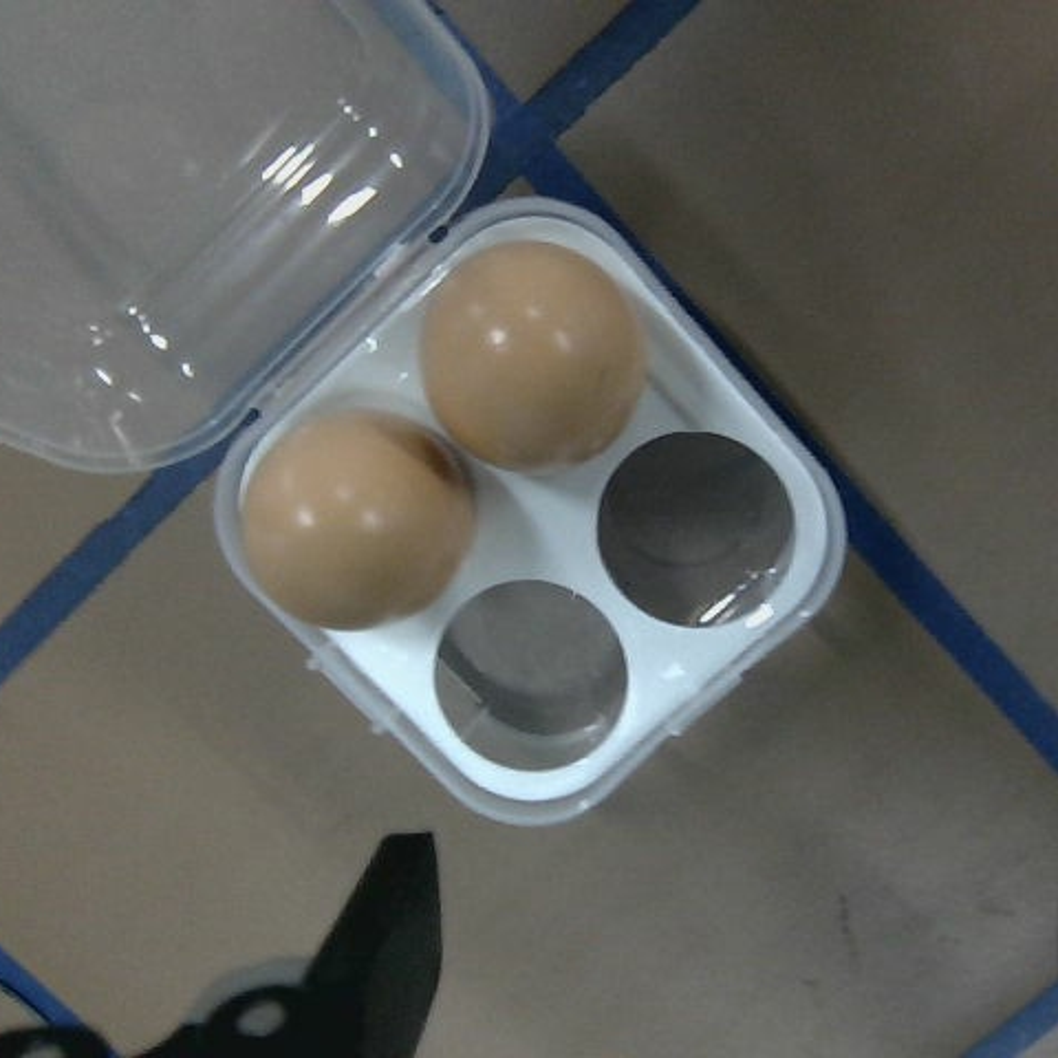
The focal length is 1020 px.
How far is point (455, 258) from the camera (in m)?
0.196
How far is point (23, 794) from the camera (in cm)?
25.9
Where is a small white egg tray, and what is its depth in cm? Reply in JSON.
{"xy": [536, 523], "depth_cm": 21.0}
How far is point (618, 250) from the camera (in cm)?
20.1
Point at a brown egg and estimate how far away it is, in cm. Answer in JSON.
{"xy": [532, 340], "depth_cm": 17.2}
